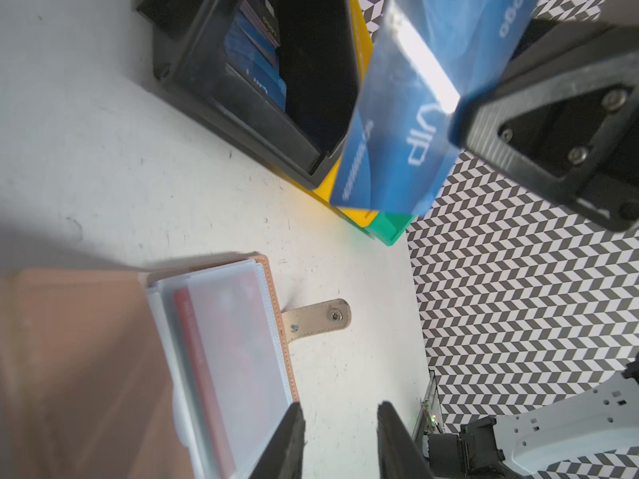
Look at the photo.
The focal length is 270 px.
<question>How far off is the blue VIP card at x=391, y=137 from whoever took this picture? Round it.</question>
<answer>0.10 meters, roughly.</answer>
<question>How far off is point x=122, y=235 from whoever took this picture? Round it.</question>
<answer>0.11 meters, roughly.</answer>
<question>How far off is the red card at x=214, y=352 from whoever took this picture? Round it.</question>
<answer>0.14 meters, roughly.</answer>
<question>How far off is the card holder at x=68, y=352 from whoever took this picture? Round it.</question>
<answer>0.09 meters, roughly.</answer>
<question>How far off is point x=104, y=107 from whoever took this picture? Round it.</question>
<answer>0.12 meters, roughly.</answer>
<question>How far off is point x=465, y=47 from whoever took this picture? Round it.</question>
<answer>0.09 meters, roughly.</answer>
